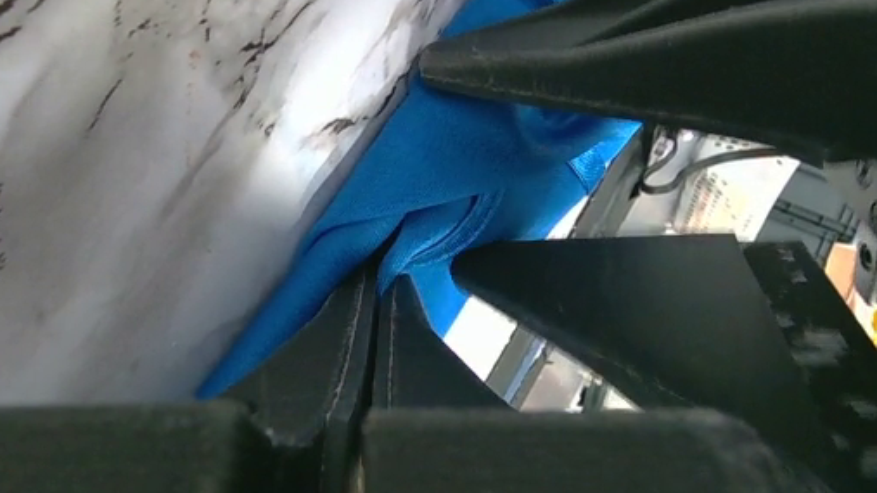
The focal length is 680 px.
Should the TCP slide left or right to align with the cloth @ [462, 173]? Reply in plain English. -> Right, as far as I can tell.
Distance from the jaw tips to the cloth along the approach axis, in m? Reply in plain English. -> 0.009 m more.
